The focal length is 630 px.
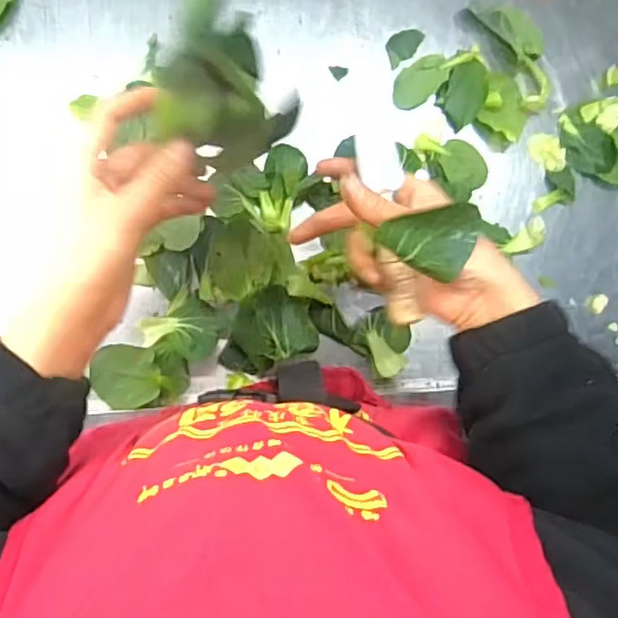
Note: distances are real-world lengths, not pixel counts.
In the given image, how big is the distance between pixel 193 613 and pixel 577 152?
0.58m

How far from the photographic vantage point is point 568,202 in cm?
62.4

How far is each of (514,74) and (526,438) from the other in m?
0.40

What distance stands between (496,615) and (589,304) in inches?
18.18

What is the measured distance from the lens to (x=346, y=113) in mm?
608

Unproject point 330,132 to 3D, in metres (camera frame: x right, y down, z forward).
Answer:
(0.018, -0.170, 0.602)

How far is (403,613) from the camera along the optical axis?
21.1 centimetres

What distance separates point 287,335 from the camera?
0.55 metres

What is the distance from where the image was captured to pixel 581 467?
0.38 meters

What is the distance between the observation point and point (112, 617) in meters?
0.20

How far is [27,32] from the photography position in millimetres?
577

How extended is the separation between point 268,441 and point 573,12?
0.56 metres

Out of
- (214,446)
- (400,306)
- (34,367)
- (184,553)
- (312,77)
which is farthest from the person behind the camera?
(312,77)

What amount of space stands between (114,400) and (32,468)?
0.23m

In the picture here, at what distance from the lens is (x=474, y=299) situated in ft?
1.41

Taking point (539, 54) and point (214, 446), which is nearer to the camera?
point (214, 446)

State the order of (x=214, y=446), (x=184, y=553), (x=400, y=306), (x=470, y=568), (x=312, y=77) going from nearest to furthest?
(x=184, y=553) → (x=470, y=568) → (x=214, y=446) → (x=400, y=306) → (x=312, y=77)

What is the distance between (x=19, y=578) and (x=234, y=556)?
0.309ft

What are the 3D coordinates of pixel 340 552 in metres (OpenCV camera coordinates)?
(0.010, 0.087, 0.232)

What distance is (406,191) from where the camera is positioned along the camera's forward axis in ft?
1.49

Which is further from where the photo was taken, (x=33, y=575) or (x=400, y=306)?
(x=400, y=306)

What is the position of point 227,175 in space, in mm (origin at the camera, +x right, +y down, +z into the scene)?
(-77, -123, 573)
